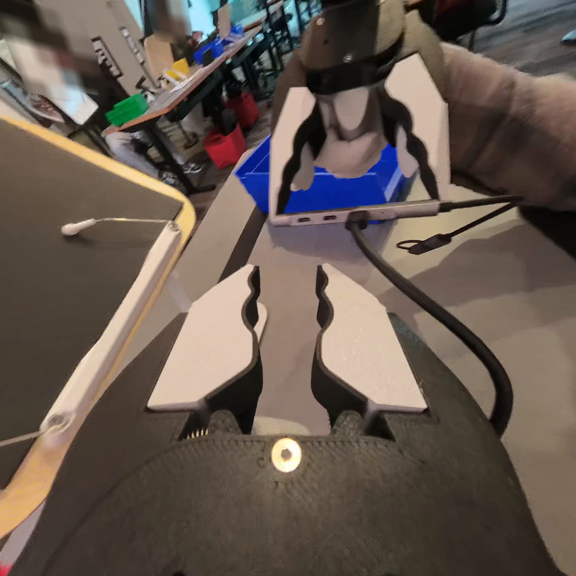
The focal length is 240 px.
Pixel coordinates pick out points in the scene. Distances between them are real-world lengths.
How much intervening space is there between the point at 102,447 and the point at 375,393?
0.066 m

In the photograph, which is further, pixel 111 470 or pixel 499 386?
pixel 499 386

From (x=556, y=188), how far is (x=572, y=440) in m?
0.249

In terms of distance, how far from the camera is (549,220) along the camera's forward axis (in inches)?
12.18

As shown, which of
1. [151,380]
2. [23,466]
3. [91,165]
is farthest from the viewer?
[91,165]

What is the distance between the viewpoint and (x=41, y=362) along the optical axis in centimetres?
17.9

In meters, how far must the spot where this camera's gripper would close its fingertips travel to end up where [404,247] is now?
0.287

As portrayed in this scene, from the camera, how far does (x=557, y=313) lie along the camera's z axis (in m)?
0.257

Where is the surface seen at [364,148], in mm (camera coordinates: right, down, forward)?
(69, -124, 215)

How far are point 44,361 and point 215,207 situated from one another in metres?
0.524

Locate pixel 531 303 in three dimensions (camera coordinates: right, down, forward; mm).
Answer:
(272, 18, 270)

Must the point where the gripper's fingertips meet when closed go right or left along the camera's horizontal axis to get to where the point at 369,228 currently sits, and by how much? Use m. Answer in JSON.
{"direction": "right", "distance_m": 0.140}

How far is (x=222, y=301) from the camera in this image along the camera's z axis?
3.84 inches

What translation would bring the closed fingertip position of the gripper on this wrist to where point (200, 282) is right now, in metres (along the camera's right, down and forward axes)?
(-0.172, 0.000, 0.333)

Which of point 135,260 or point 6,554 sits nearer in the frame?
point 135,260

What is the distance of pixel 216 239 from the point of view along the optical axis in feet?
1.789

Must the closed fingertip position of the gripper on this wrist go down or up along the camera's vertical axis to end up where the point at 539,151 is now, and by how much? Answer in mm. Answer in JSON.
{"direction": "up", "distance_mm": 127}

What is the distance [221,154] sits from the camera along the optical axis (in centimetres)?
248.1

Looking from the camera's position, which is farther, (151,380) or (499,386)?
(499,386)

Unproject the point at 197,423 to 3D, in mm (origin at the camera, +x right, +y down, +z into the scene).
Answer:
(-23, 35, 62)

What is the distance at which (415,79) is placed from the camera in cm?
15.5

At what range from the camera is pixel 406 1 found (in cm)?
112.0

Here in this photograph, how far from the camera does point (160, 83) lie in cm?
222.5

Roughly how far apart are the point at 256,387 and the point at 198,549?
4.0 cm

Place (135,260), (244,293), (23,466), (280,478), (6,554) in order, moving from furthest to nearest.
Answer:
(6,554)
(135,260)
(23,466)
(244,293)
(280,478)

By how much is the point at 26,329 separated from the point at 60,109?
58.63 inches

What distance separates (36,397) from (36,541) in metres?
0.188
